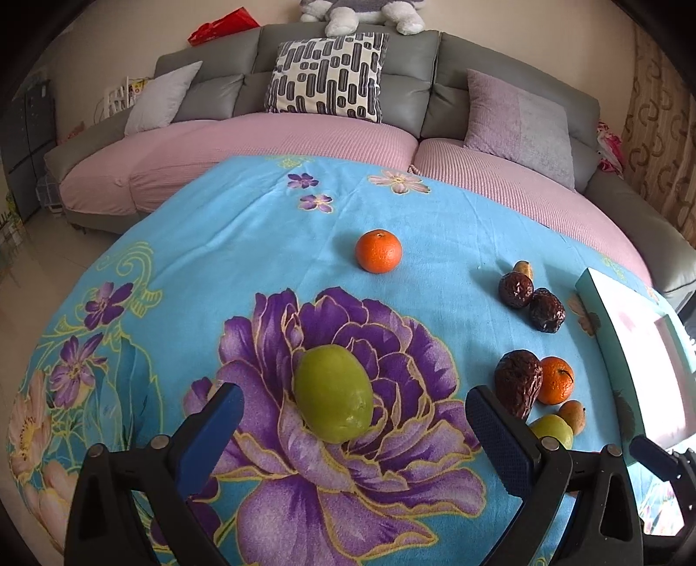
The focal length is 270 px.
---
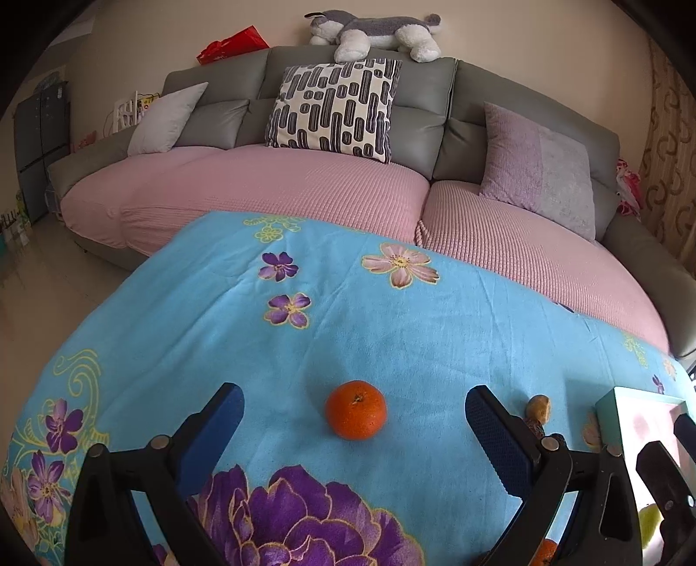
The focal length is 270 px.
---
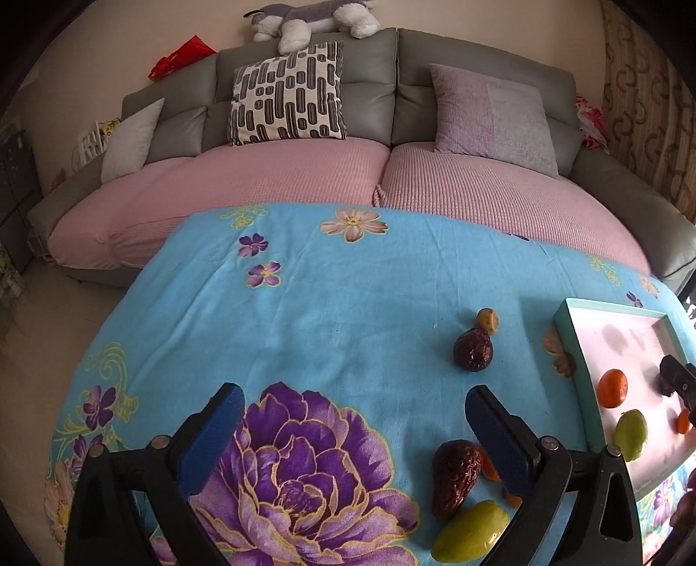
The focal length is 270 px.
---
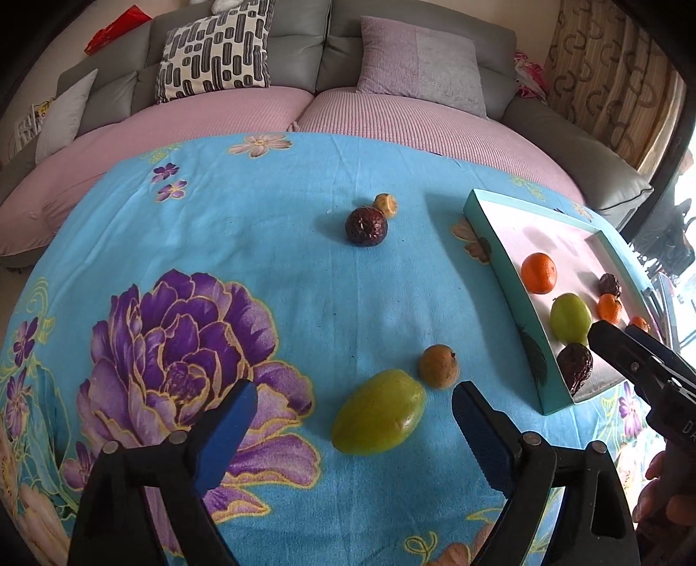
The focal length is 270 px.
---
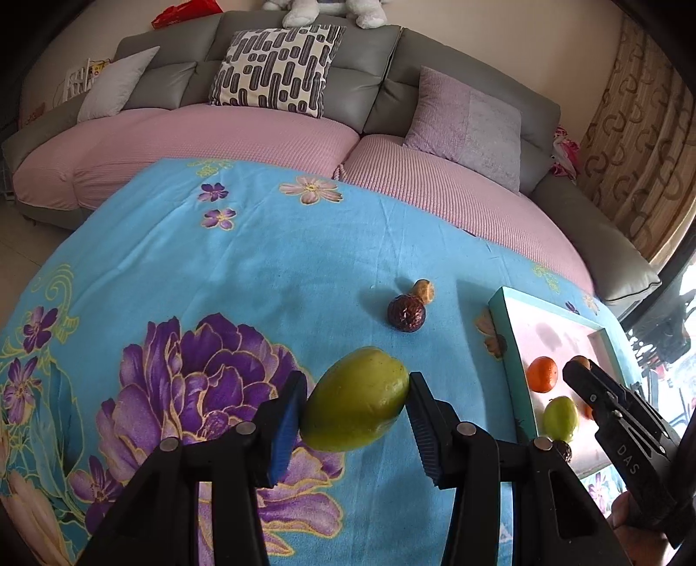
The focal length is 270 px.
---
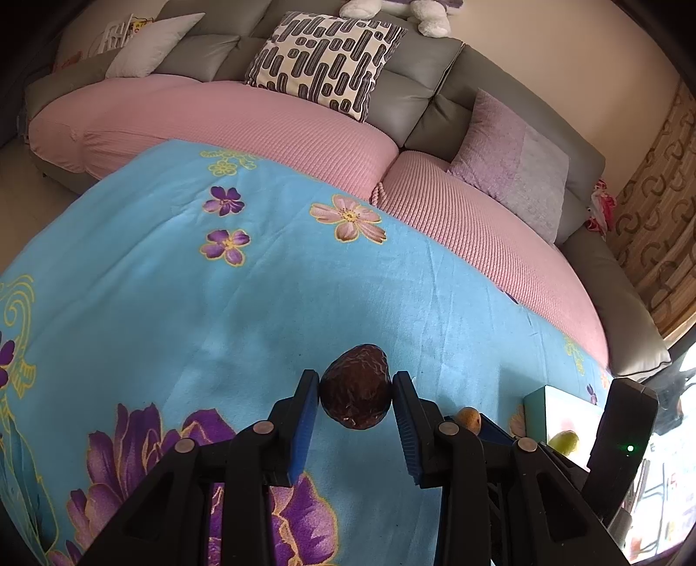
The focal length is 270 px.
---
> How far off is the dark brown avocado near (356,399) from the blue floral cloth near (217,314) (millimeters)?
About 116 mm
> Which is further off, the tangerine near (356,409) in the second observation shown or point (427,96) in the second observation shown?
Point (427,96) in the second observation shown
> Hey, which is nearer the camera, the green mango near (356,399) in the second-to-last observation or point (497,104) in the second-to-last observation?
The green mango near (356,399) in the second-to-last observation
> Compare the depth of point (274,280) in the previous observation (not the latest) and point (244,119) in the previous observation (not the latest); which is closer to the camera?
Point (274,280) in the previous observation (not the latest)
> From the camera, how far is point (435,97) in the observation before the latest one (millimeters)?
About 609 mm
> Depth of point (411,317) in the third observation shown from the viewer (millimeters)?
About 246 mm
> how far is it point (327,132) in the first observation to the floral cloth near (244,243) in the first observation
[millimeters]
About 450 mm
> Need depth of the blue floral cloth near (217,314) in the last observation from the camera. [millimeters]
About 166 mm
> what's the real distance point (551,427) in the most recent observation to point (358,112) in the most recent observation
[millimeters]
About 787 mm
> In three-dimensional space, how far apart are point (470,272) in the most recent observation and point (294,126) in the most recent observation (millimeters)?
About 414 mm
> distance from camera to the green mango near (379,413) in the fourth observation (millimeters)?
About 115 mm
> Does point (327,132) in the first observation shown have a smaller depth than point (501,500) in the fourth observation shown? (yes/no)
No
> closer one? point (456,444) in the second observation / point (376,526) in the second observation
Point (376,526) in the second observation
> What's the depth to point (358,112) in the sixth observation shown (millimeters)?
About 581 mm
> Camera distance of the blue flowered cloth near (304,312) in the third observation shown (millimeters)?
About 249 mm
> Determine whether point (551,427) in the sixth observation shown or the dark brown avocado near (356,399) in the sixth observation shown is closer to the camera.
The dark brown avocado near (356,399) in the sixth observation shown
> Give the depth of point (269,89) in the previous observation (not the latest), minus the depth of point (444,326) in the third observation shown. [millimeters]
322 mm
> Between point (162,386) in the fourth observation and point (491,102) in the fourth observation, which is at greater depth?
Point (491,102) in the fourth observation
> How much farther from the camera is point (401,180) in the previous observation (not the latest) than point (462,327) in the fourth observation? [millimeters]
293 mm
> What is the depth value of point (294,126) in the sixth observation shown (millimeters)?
About 419 mm
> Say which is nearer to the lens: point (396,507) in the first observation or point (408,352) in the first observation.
Point (396,507) in the first observation
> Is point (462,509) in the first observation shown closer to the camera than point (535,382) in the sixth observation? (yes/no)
Yes
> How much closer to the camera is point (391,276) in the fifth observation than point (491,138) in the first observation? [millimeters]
303 mm
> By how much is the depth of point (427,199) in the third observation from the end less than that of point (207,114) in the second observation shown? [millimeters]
537 mm
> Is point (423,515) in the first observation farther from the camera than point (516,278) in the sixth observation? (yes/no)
No
